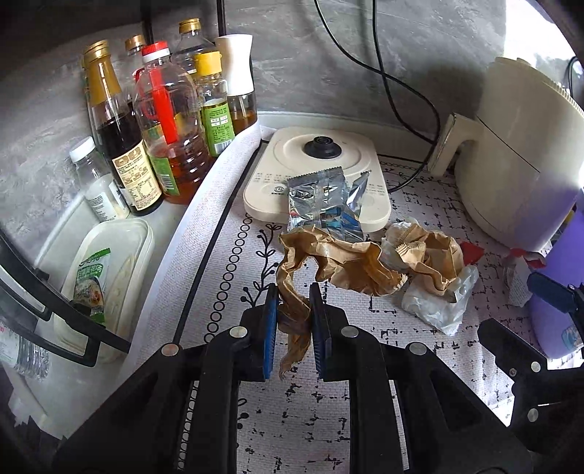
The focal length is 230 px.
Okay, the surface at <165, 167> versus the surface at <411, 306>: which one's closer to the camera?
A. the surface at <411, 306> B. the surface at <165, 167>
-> A
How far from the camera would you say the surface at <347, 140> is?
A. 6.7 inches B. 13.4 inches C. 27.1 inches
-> B
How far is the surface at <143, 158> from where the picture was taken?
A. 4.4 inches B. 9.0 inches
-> B
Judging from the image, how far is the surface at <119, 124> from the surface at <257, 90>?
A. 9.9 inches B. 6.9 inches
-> A
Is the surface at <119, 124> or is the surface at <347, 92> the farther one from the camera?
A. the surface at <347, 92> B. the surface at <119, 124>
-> A
